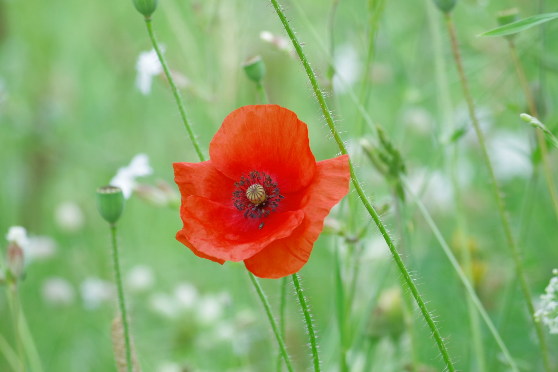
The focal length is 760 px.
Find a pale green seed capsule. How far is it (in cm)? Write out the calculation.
Location: (110, 203)
Opposite edges: (108, 186), (113, 223)
Size in the image = sqrt((113 - 108)^2 + (223 - 186)^2) = 37 px
True size: about 1.6 cm
Distance = focal length * true size / size in the image = 760 * 1.6 / 37 = 32.9 cm
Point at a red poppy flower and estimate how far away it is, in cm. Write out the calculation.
Location: (258, 193)
Opposite edges: (213, 260), (305, 125)
Size in the image = sqrt((305 - 213)^2 + (260 - 125)^2) = 163 px
True size: about 6.3 cm
Distance = focal length * true size / size in the image = 760 * 6.3 / 163 = 29.4 cm
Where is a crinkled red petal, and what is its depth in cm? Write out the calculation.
Location: (311, 224)
Opposite edges: (267, 276), (348, 156)
Size in the image = sqrt((348 - 267)^2 + (276 - 156)^2) = 145 px
True size: about 5.1 cm
Distance = focal length * true size / size in the image = 760 * 5.1 / 145 = 26.7 cm
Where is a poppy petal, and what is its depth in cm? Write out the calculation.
Location: (231, 228)
Opposite edges: (183, 226), (290, 232)
Size in the image = sqrt((290 - 183)^2 + (232 - 226)^2) = 107 px
True size: about 4.0 cm
Distance = focal length * true size / size in the image = 760 * 4.0 / 107 = 28.4 cm
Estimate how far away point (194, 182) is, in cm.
29.8
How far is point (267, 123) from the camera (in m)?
0.293
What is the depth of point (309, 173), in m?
0.282
